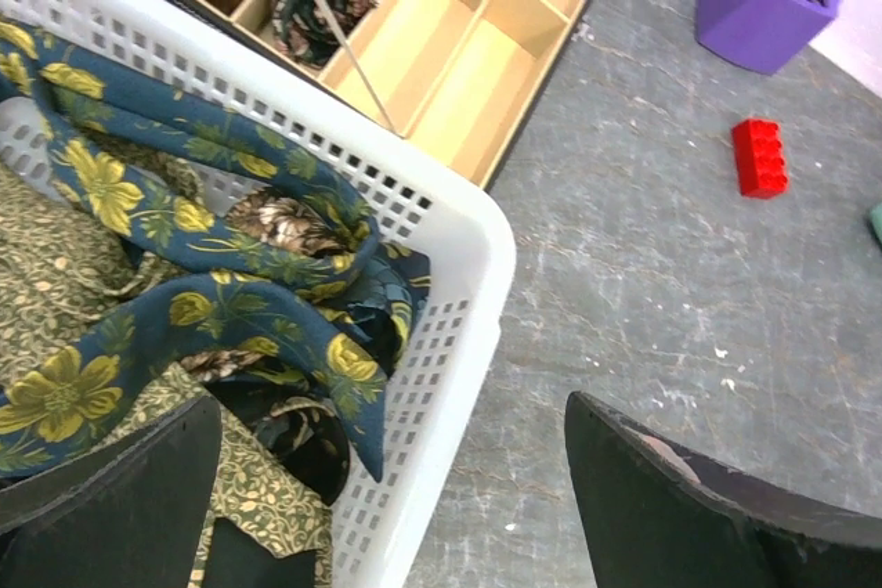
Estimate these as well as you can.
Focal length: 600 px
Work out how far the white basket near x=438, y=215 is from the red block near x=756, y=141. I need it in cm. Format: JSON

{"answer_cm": 35.4}

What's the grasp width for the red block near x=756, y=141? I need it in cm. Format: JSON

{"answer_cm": 3.6}

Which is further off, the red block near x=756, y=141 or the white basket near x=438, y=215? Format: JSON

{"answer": "red block"}

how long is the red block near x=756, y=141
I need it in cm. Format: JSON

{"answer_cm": 6.7}

